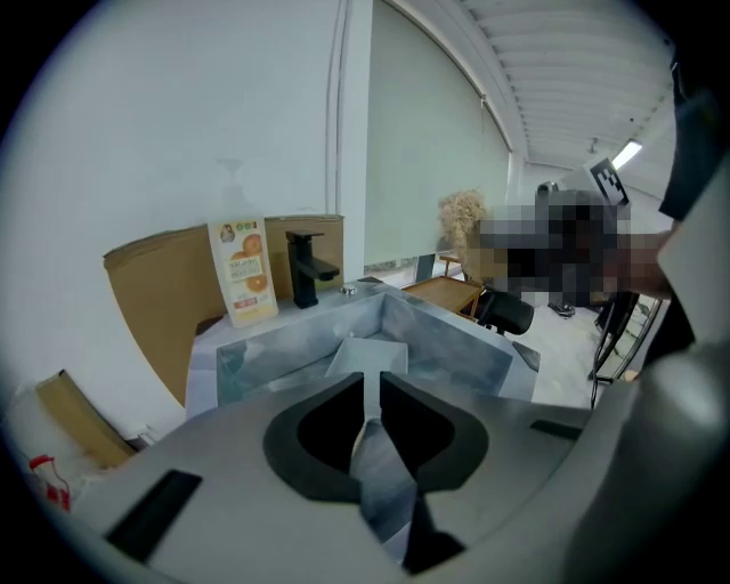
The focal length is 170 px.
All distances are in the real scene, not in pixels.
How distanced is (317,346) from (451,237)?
1.188 feet

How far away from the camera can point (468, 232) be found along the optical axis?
13.2cm

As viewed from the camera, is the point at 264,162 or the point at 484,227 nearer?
the point at 484,227

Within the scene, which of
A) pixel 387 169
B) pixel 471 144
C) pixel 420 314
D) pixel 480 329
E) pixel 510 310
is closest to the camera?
pixel 480 329

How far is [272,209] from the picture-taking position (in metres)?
0.375

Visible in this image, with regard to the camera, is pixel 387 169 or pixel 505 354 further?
pixel 387 169

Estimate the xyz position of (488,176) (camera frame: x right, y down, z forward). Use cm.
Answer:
(150.5, -140.7, 165.7)

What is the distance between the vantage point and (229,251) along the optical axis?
0.240 meters

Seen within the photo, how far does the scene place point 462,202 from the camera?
0.426ft

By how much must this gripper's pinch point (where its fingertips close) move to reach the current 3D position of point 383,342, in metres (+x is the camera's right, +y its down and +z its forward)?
(0.032, 0.081, 0.308)

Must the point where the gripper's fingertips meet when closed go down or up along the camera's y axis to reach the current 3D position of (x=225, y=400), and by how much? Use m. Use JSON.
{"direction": "down", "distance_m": 0.105}

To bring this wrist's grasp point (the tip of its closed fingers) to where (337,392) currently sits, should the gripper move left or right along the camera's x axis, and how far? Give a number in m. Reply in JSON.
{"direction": "left", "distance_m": 0.023}

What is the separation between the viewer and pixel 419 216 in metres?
1.065

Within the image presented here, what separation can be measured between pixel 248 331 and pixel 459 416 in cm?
35.7

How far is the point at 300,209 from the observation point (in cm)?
42.3

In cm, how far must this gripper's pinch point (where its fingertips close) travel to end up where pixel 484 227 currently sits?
14.1

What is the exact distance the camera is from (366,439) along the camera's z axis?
232 mm

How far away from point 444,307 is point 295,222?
64.2cm

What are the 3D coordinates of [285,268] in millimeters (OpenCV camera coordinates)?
(-211, -52, 416)

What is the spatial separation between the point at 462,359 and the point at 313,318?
0.333 m

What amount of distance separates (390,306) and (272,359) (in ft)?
1.057

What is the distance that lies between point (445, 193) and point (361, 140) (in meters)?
1.028

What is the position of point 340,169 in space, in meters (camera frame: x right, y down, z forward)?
(-0.078, -0.341, 0.430)

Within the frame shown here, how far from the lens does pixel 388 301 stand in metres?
0.477

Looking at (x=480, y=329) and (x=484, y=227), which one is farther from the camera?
(x=480, y=329)

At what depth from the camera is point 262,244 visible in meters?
0.277

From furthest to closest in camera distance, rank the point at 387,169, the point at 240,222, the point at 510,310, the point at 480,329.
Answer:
the point at 510,310 > the point at 387,169 > the point at 480,329 > the point at 240,222
